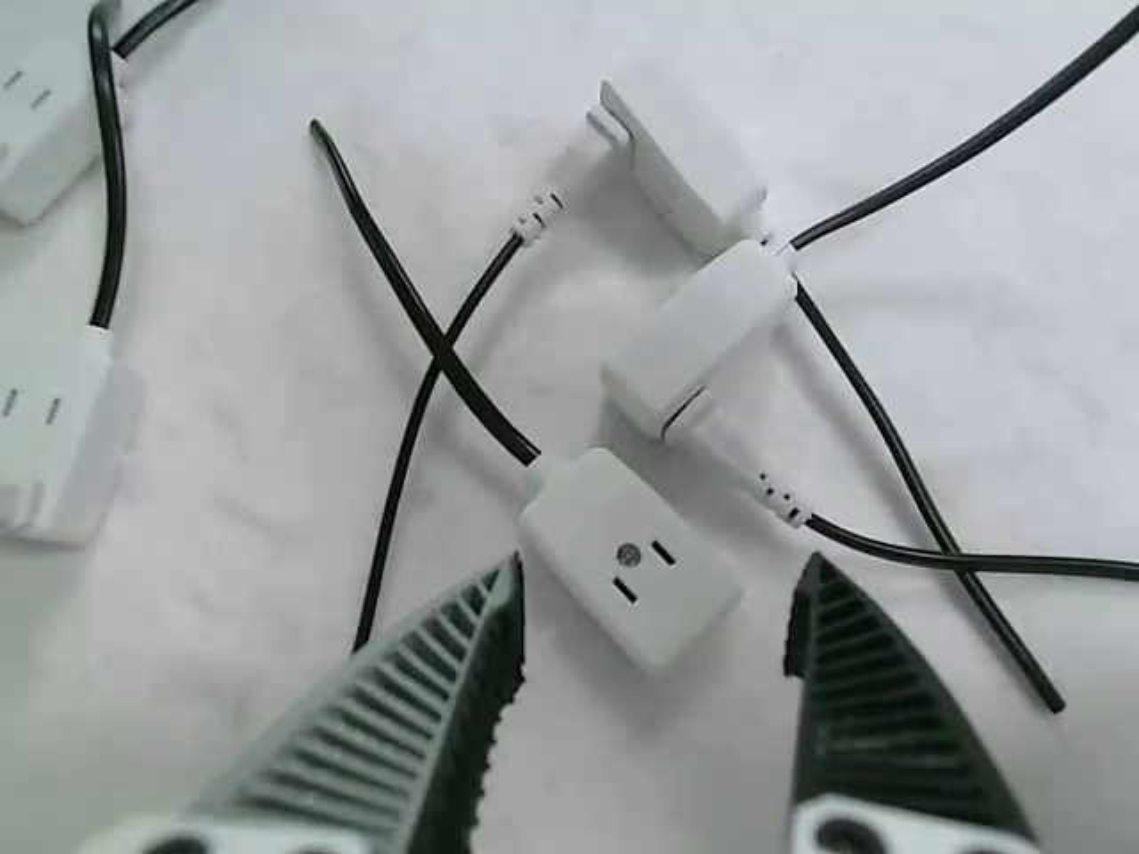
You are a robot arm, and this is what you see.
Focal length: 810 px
I need the width of the white plug at (737, 298). A rough figure will do.
Answer: 2 centimetres or so.
Length of the white plug at (737, 298)? A rough figure will do.
Answer: About 5 centimetres, I think.
